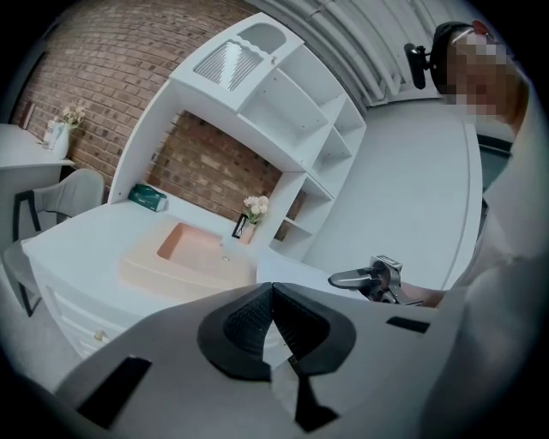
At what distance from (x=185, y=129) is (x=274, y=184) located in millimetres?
644

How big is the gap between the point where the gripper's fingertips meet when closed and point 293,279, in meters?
0.11

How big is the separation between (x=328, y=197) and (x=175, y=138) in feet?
3.10

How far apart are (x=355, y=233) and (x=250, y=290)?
3.342ft

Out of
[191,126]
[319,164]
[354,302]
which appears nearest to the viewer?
[354,302]

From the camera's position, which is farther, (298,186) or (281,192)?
(281,192)

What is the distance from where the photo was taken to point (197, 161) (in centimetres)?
63.5

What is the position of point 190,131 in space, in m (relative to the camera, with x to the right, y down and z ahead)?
(-0.450, -0.487, 0.560)

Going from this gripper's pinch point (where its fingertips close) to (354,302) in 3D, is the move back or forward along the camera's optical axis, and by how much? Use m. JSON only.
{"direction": "back", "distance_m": 0.045}

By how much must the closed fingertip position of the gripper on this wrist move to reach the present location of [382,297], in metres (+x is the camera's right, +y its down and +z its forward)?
(0.199, 0.092, 0.069)

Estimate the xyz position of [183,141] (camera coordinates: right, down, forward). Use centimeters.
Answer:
(-48.6, -43.3, 56.3)

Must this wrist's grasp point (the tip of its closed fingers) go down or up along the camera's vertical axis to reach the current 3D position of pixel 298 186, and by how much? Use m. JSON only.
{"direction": "up", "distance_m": 0.219}

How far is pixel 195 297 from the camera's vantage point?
220 millimetres

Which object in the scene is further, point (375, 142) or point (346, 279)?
point (375, 142)

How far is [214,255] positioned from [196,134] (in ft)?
2.14

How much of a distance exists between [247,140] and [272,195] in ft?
1.13

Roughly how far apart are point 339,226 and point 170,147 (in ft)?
4.21

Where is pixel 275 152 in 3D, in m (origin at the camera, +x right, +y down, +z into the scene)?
(0.017, -0.318, 0.565)

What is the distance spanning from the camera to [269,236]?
0.65 m

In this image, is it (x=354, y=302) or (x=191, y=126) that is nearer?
(x=354, y=302)

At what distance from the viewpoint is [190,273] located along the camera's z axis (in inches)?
9.14

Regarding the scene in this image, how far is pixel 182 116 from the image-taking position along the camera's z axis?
20.07 inches

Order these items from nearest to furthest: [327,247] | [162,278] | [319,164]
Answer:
[162,278] → [319,164] → [327,247]

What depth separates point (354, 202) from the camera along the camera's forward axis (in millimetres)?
965

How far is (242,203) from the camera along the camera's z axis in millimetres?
830

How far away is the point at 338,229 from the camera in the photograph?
39.46 inches

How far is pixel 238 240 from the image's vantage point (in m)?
0.75
